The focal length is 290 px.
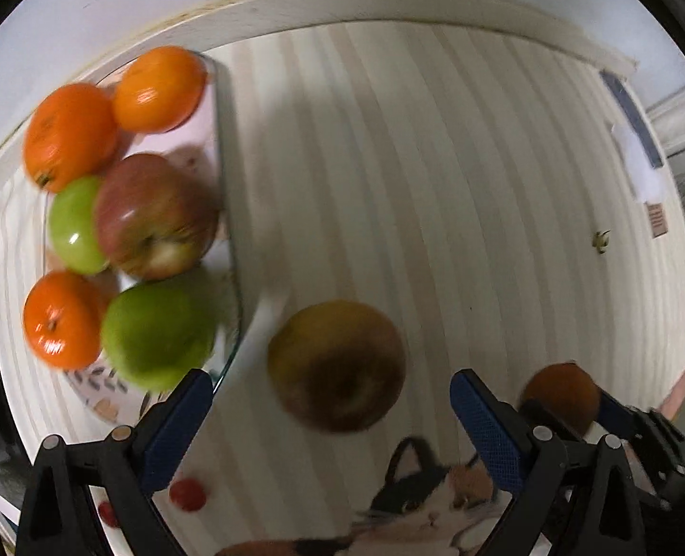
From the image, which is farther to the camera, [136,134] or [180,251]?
[136,134]

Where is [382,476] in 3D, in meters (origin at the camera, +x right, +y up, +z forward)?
(0.030, -0.141, 0.173)

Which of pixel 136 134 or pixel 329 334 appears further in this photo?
pixel 136 134

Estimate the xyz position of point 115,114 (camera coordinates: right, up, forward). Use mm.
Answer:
(-146, 109, 125)

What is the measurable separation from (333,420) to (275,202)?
12.8 centimetres

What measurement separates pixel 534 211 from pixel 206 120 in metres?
0.245

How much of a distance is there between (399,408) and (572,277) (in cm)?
17.6

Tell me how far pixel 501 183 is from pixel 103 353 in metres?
0.312

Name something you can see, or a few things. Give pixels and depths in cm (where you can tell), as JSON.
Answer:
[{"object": "glass plate", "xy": [228, 249]}, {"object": "brown apple", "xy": [337, 365], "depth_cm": 11.9}, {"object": "red apple", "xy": [156, 215], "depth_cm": 10.5}]

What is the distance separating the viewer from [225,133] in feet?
0.568

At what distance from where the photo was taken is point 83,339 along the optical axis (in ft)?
0.379

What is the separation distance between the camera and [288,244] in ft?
0.571

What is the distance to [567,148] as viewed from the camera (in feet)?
0.635

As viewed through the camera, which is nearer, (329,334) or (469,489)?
(329,334)

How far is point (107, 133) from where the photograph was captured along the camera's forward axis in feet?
0.408

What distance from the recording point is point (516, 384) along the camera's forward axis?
7.17 inches

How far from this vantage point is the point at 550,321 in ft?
0.610

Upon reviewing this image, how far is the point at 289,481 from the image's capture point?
168 millimetres
